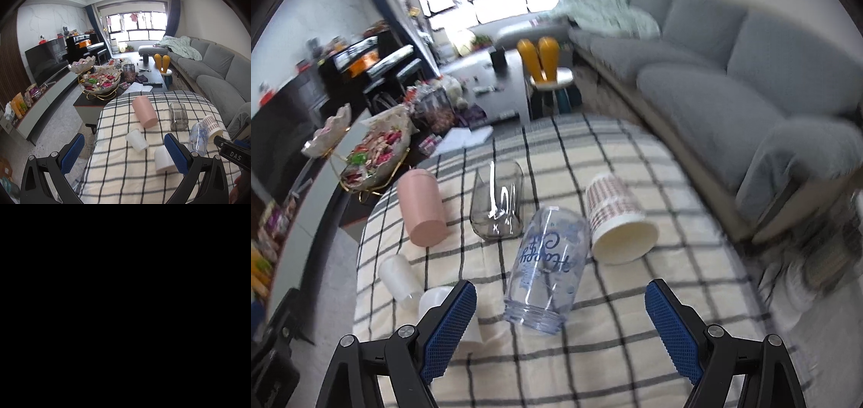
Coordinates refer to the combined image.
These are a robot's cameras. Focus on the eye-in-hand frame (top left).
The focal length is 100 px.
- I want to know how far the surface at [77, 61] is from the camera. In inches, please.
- 77.4 inches
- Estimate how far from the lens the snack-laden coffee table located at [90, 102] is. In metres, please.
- 0.655 metres
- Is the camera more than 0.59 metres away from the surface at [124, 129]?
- nope
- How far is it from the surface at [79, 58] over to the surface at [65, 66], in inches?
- 15.9 inches
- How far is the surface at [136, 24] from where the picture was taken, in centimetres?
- 314.7 centimetres
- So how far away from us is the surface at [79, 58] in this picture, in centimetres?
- 192.3 centimetres
